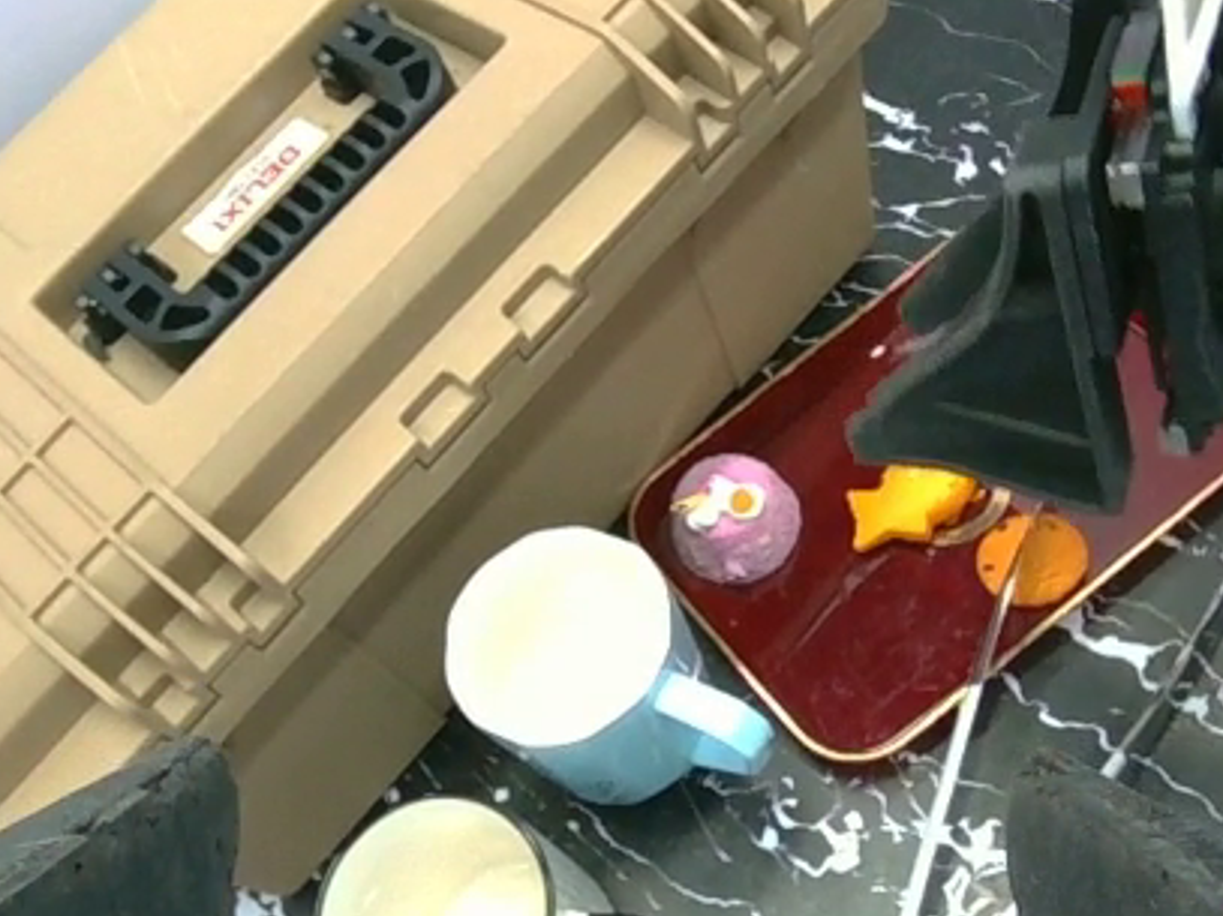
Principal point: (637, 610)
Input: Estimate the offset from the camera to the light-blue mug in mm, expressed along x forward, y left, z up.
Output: (446, 20, -26)
